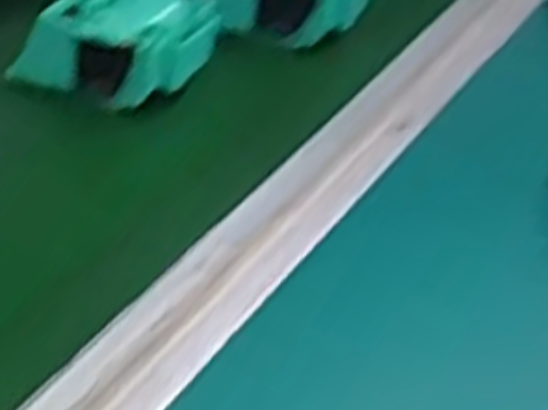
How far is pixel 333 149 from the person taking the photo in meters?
0.580

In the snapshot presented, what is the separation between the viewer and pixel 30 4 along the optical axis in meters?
0.665

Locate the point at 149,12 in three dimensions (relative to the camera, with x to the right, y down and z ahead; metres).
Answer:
(-0.059, -0.092, 0.631)

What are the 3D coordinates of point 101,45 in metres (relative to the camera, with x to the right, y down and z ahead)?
(-0.077, -0.071, 0.591)

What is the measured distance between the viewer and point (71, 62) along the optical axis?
0.602 meters

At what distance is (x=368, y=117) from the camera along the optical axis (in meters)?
0.615

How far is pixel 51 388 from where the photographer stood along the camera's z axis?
46.2cm

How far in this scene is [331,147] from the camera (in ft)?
1.899

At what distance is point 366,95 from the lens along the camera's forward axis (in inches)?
24.82

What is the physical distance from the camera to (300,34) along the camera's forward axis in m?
0.669

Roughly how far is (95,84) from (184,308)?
0.149 m

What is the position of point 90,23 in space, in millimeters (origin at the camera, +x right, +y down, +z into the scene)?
(-83, -82, 598)

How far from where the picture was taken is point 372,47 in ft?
2.316
